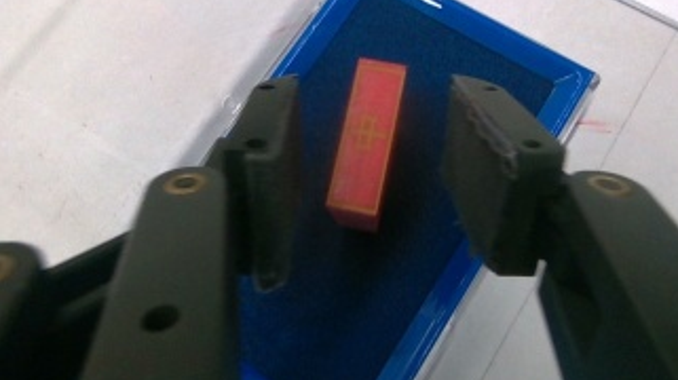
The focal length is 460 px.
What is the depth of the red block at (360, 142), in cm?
10.0
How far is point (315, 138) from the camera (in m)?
0.138
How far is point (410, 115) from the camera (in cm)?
13.8
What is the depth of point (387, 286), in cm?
12.6
